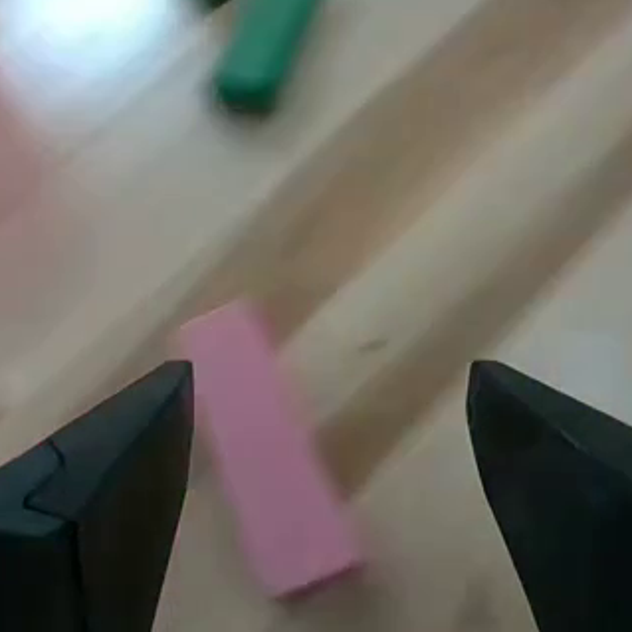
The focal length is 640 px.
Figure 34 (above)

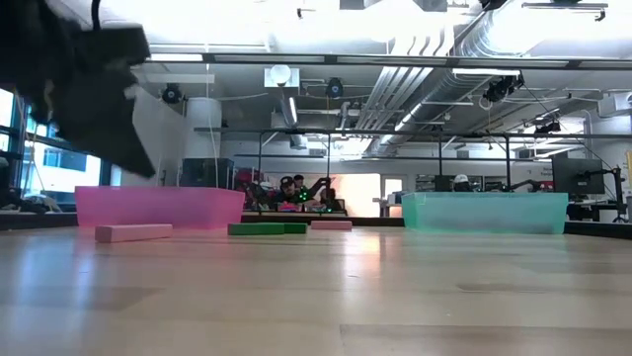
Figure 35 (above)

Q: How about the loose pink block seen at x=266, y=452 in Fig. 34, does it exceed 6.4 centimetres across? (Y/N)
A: N.
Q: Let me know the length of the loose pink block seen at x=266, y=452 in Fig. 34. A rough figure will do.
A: 8 centimetres.
